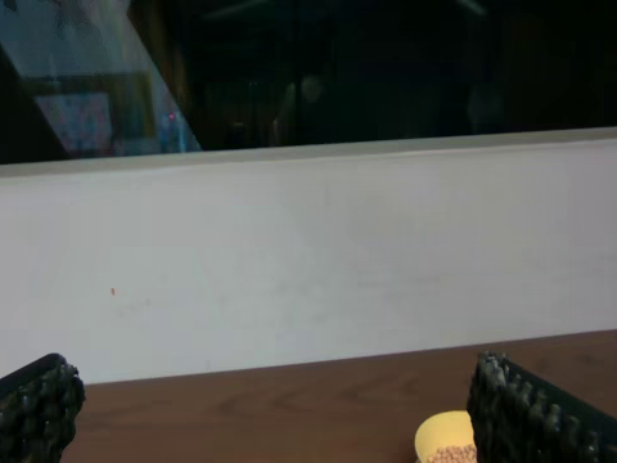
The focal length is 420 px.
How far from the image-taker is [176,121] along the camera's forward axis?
64.7 cm

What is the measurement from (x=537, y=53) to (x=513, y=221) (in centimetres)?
28.5

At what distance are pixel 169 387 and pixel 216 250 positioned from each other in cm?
24.2

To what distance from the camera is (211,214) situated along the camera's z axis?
2.163 ft

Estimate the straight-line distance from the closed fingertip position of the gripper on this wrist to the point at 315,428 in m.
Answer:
0.54

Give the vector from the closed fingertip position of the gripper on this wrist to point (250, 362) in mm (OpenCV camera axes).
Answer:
(-97, 197, 638)

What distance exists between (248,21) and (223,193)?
0.27 m

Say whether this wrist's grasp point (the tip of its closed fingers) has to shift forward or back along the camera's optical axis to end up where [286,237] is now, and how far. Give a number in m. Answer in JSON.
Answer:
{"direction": "forward", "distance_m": 0.594}

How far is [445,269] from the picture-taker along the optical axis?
74.9cm

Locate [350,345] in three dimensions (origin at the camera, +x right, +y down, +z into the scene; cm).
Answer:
(7.3, 20.4, 75.6)

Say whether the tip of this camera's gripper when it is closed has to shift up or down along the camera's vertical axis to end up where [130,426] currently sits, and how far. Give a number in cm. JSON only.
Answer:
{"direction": "down", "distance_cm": 24.8}

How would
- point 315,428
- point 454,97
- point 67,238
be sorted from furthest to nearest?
point 454,97, point 67,238, point 315,428

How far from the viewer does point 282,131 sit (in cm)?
68.0

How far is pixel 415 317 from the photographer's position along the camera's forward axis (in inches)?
29.98

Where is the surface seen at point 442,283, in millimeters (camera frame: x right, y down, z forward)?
(235, 92, 755)

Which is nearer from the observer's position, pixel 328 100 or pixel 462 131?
pixel 328 100

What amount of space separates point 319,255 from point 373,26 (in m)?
0.38

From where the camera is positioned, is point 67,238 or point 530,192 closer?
point 67,238

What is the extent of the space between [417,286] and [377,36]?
42.0 centimetres

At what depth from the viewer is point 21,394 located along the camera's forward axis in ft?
0.26

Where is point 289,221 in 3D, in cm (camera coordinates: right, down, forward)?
(-3.2, -1.6, 68.4)

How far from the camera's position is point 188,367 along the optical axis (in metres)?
0.71

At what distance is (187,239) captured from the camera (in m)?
0.66

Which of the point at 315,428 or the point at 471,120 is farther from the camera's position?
the point at 471,120

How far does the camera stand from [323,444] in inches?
21.72

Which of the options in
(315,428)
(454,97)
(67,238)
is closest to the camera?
(315,428)

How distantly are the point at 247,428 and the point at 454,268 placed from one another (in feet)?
1.43
